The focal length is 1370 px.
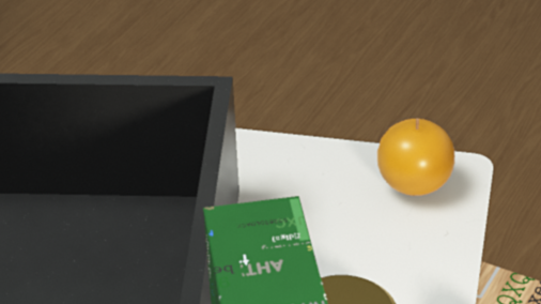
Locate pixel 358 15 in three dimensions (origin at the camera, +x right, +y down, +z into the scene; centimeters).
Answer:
(18.0, -27.8, 280.2)

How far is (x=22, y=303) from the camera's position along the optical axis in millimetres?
1076

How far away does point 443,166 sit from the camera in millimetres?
1133

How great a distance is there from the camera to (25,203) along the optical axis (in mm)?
1169

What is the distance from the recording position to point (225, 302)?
0.766 m

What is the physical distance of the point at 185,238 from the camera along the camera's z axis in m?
1.129

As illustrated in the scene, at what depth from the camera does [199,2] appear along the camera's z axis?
285.7cm

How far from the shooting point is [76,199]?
117.1 centimetres

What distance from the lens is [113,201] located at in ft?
3.829

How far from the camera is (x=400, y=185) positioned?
44.90 inches
